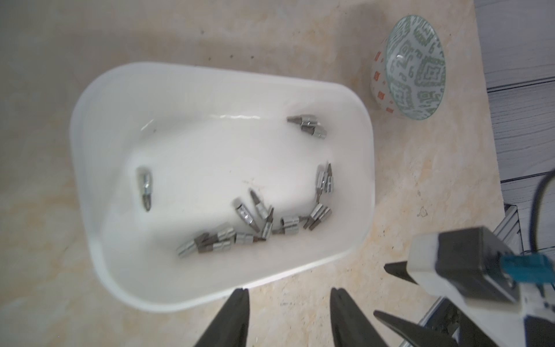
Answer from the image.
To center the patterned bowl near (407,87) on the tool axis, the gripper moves 18cm to the right and 7cm up.
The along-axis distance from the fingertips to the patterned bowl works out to 25cm.
